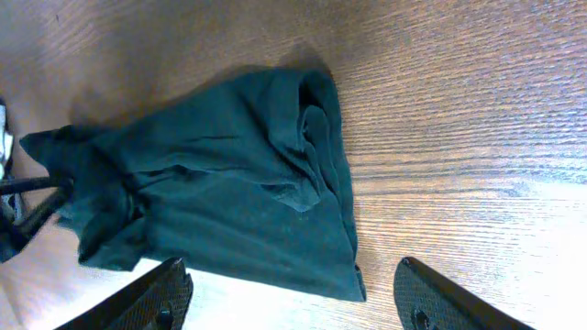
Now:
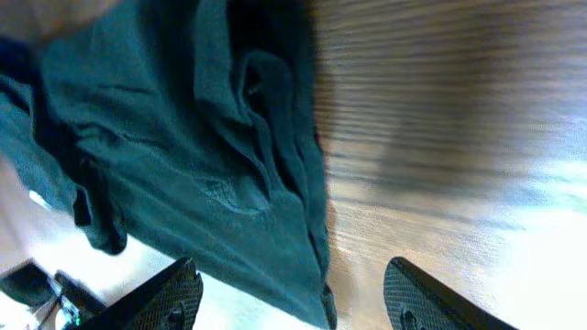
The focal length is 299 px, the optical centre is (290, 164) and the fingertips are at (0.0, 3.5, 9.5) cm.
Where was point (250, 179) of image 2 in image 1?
[308, 181]
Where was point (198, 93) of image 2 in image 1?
[273, 134]
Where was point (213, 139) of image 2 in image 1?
[282, 160]
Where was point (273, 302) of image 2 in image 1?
[314, 290]
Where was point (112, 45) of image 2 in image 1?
[204, 112]
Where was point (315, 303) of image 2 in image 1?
[351, 276]
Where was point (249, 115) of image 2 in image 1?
[303, 144]
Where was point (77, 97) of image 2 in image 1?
[165, 150]
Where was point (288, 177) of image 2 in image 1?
[328, 183]
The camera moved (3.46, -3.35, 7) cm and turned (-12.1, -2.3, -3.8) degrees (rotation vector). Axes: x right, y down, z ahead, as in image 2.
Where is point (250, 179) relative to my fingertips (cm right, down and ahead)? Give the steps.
In image 1: (308, 181)
Lens distortion: small
Corrected for the turn = (308, 181) rotated by (12.1, 2.3, 3.8) degrees = (321, 119)
Disparity in x = 321 - 250 = 71 px
Pixels from centre = 321 - 290 = 31 px
Depth = (focal length * move right - pixels from centre * move ahead) / disparity = (299 * 3.46 - 31 * 7) / 71 = (1034.54 - 217) / 71 = 817.54 / 71 = 11.5 cm
Right of the camera = (x - centre x) * depth / focal length = (250 - 290) * 11.5 / 299 = -1.5 cm
Down from the camera = (y - centre y) * depth / focal length = (179 - 164) * 11.5 / 299 = 0.6 cm
From the fingertips = (right, down, depth) - fingertips = (-1.5, 0.6, 11.5) - (0.0, 3.5, 9.5) = (-1.5, -2.9, 2.0) cm
Between the fingers? no
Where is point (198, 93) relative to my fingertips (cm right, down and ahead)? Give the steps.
In image 1: (273, 134)
Lens distortion: small
Corrected for the turn = (273, 134) rotated by (12.1, 2.3, 3.8) degrees = (289, 67)
Disparity in x = 289 - 198 = 91 px
Pixels from centre = 289 - 290 = -1 px
Depth = (focal length * move right - pixels from centre * move ahead) / disparity = (299 * 3.46 - (-1) * 7) / 91 = (1034.54 - (-7)) / 91 = 1041.54 / 91 = 11.4 cm
Right of the camera = (x - centre x) * depth / focal length = (198 - 290) * 11.4 / 299 = -3.5 cm
Down from the camera = (y - centre y) * depth / focal length = (93 - 164) * 11.4 / 299 = -2.7 cm
From the fingertips = (right, down, depth) - fingertips = (-3.5, -2.7, 11.4) - (0.0, 3.5, 9.5) = (-3.5, -6.2, 1.9) cm
Between the fingers? no
